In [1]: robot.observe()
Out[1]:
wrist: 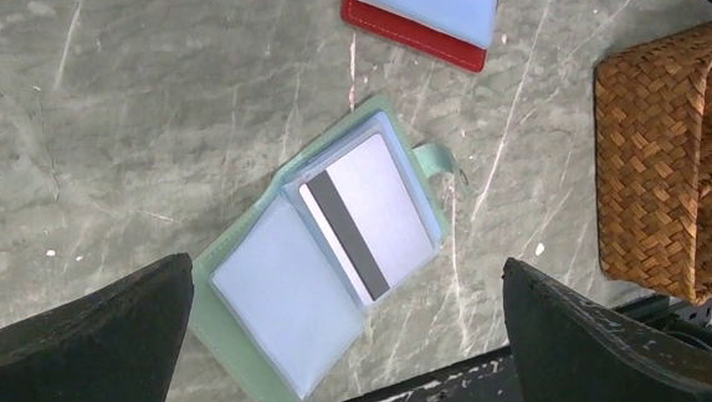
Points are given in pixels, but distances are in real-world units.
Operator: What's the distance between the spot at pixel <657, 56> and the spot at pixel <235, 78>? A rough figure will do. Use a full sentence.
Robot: Measured in 3D, the distance from the spot at pixel <657, 56> to the spot at pixel <235, 78> is 12 inches.
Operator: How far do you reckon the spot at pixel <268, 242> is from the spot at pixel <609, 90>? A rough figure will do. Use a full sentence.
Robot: distance from the spot at pixel <268, 242> to the spot at pixel <609, 90> is roughly 11 inches
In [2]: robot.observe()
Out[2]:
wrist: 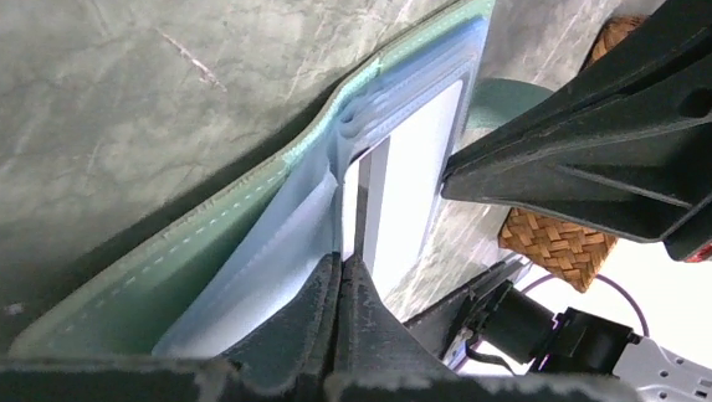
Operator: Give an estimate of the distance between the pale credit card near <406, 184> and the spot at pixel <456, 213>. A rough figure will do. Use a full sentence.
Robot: The vector from the pale credit card near <406, 184> to the spot at pixel <456, 213> has a length of 5 inches.
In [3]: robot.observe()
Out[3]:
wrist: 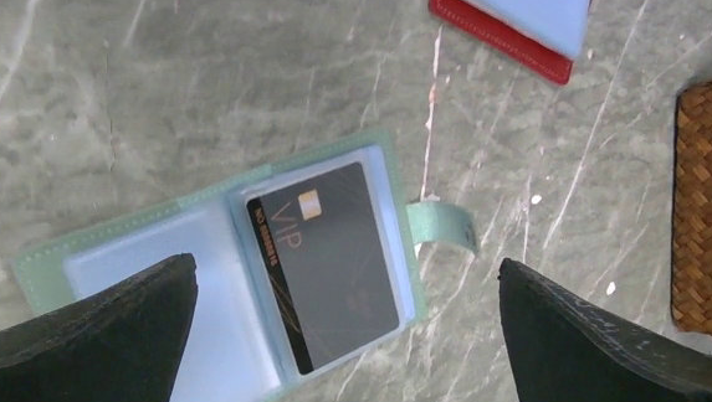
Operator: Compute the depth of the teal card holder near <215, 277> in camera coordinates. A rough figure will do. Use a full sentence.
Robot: The depth of the teal card holder near <215, 277> is 9 inches.
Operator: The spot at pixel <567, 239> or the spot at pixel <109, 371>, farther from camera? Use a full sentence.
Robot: Of the spot at pixel <567, 239> and the spot at pixel <109, 371>, the one with the larger depth is the spot at pixel <567, 239>.
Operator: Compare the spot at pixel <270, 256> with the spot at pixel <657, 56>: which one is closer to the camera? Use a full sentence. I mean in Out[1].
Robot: Between the spot at pixel <270, 256> and the spot at pixel <657, 56>, the one that comes first in depth is the spot at pixel <270, 256>.
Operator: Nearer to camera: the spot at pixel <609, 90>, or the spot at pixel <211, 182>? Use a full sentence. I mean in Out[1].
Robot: When the spot at pixel <609, 90> and the spot at pixel <211, 182> are compared by distance to the camera, the closer is the spot at pixel <211, 182>.
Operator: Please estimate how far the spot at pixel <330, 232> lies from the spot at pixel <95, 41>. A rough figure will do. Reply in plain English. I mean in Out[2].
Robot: Straight-line distance, the spot at pixel <330, 232> to the spot at pixel <95, 41>: 3 inches.
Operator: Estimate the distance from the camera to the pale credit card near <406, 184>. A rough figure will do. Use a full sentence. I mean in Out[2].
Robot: The pale credit card near <406, 184> has a depth from the camera of 6 inches.
